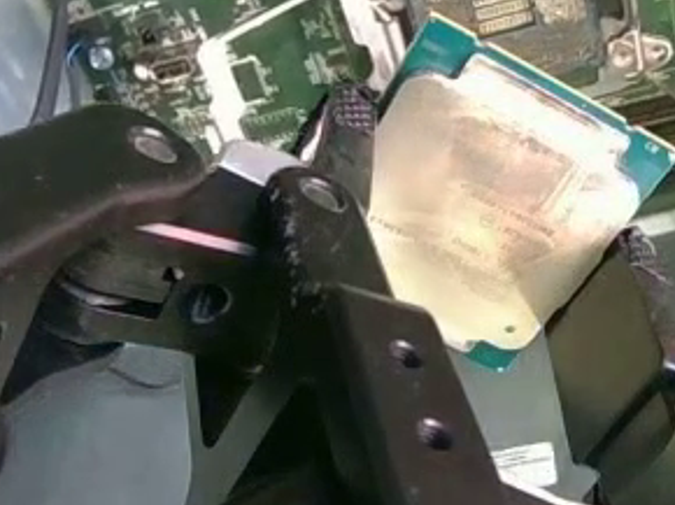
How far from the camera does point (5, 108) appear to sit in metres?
0.352

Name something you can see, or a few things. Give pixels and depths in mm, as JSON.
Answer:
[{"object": "cpu", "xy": [494, 196], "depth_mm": 141}]

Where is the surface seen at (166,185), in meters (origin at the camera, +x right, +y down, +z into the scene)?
(-0.018, -0.007, 0.101)

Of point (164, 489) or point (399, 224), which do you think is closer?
point (399, 224)

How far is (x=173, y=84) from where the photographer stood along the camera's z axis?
12.78 inches

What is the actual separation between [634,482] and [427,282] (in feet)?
0.165

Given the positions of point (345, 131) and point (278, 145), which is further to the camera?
point (278, 145)

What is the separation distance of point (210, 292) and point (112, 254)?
13 mm

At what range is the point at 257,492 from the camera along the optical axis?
0.076 metres

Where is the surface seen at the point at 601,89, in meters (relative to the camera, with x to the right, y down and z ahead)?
(0.090, -0.055, 0.307)

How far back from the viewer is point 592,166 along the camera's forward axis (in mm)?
137

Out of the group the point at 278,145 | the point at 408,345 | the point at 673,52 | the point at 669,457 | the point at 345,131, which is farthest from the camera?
the point at 278,145

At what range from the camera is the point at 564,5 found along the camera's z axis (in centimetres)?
29.1

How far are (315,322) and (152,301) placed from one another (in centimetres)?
2.5

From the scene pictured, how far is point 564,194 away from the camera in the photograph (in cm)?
14.0

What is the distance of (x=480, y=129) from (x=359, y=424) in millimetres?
70

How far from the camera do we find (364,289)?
3.82 inches

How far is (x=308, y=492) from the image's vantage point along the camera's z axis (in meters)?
0.076
